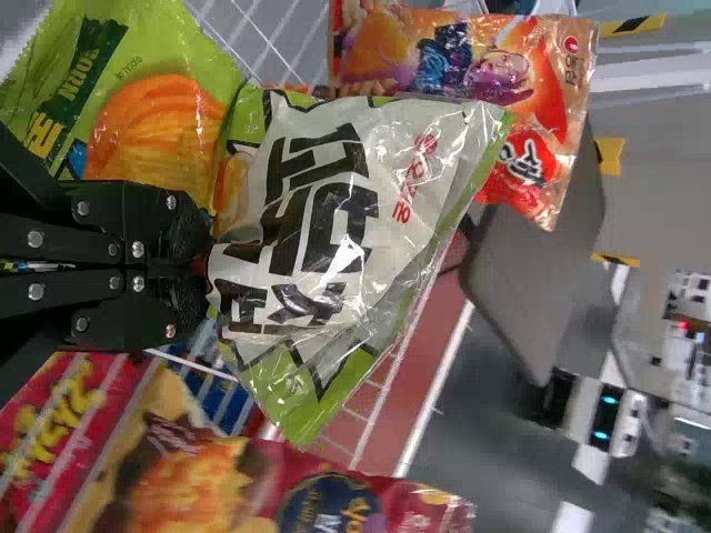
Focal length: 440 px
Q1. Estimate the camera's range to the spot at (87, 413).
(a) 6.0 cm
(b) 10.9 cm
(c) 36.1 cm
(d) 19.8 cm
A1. (c) 36.1 cm

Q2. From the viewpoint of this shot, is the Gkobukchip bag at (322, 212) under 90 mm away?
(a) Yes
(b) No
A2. (b) No

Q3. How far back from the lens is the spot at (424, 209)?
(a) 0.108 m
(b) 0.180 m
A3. (b) 0.180 m

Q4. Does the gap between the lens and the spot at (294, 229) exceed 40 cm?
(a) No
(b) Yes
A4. (a) No

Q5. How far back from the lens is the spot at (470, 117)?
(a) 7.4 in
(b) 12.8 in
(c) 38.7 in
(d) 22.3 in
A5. (a) 7.4 in

